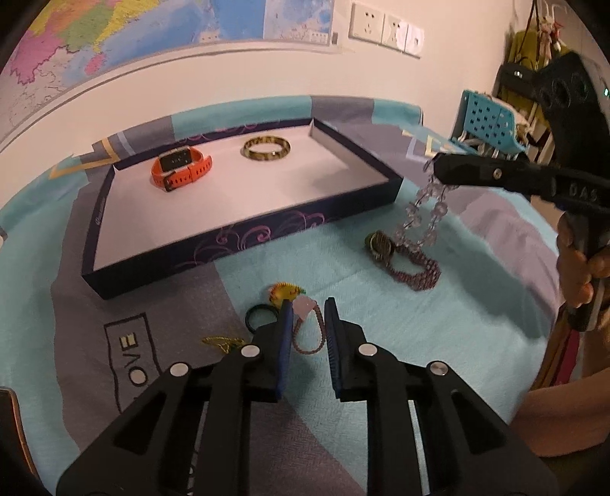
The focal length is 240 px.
**How far into the scene is pixel [401, 153], counting from the camera? Use millimeters. Just the number.**
333

**whats closer to the camera pixel [488, 265] or pixel [207, 285]**
pixel [207, 285]

**What depth does the camera see pixel [323, 358] at? Use millimeters. Just the number.**
129

